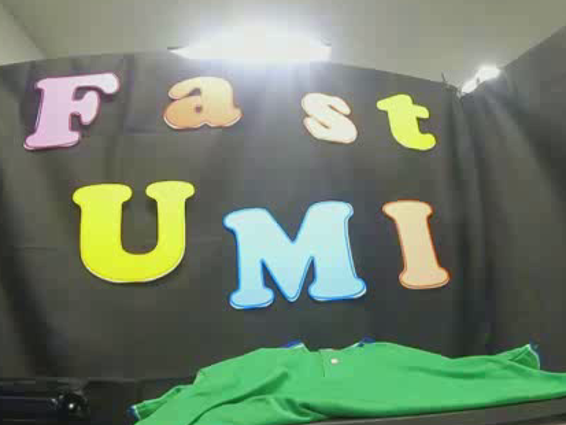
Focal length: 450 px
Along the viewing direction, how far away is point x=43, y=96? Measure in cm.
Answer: ~124.4 centimeters
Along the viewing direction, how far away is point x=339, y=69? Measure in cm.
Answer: ~154.7 centimeters
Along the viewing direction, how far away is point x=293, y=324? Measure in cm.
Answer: ~109.9 centimeters
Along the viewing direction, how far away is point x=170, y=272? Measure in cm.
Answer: ~111.5 centimeters
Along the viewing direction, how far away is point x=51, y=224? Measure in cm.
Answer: ~107.9 centimeters
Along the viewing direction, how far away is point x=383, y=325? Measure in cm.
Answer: ~111.6 centimeters
